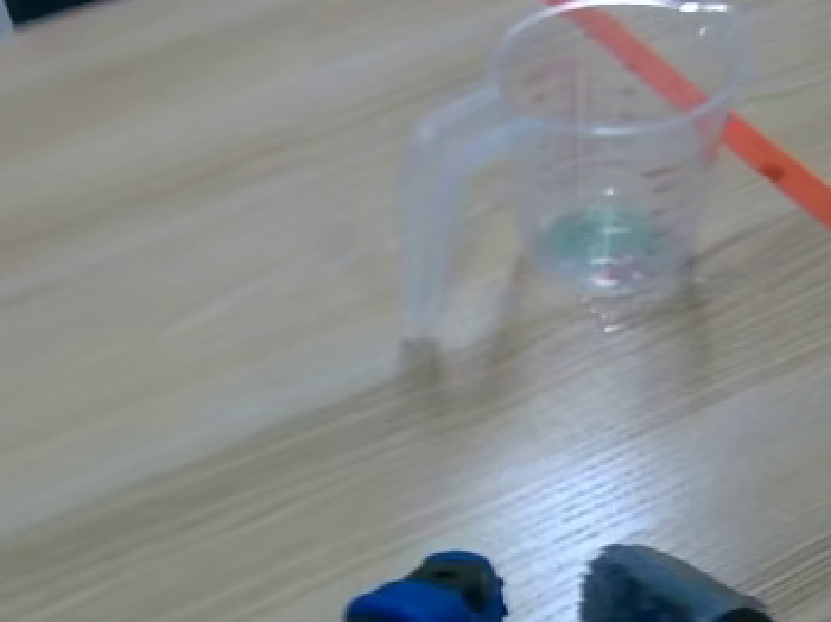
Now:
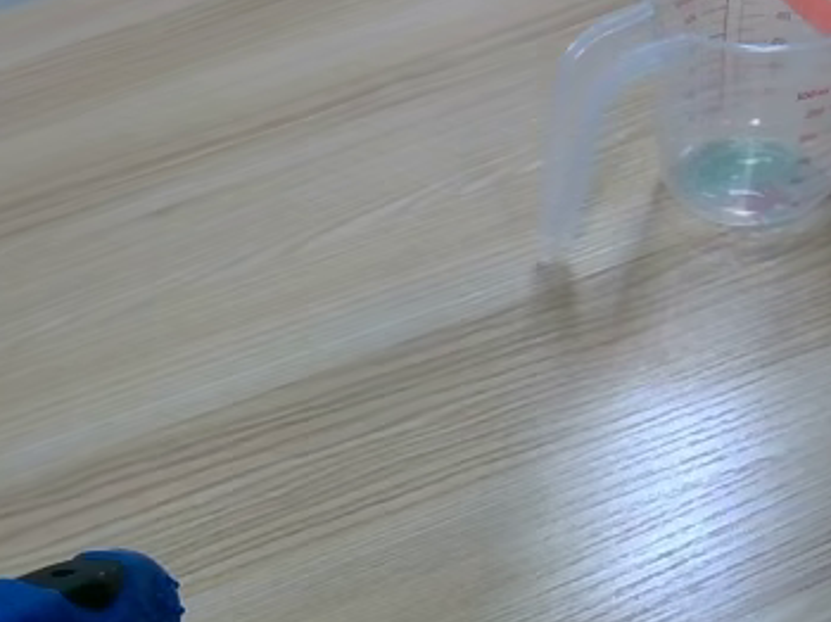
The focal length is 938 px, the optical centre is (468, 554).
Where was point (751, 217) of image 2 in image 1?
[612, 286]
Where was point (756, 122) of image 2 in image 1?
[611, 192]
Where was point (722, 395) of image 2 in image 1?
[593, 468]
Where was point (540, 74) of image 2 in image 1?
[398, 146]
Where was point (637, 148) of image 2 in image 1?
[497, 219]
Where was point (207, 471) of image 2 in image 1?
[66, 576]
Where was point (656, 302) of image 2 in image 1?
[523, 376]
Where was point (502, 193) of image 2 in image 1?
[364, 269]
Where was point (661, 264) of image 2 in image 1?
[526, 337]
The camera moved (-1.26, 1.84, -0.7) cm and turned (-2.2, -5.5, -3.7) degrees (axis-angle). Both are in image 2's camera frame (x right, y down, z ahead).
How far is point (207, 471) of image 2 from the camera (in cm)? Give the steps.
Match in image 1: (66, 576)
Lens distortion: small
Without the rotation = (66, 576) rotated by (2.2, 5.5, 3.7) degrees = (169, 518)
Shift in y = 518 - 471 = 47 px
Pixels from centre = 518 - 554 = -36 px
Depth = (focal length * move down - pixels from centre * move ahead) / shift = (938 * 1.84 - (-36) * (-0.7)) / 47 = (1725.92 - 25.2) / 47 = 1700.72 / 47 = 36.2 cm
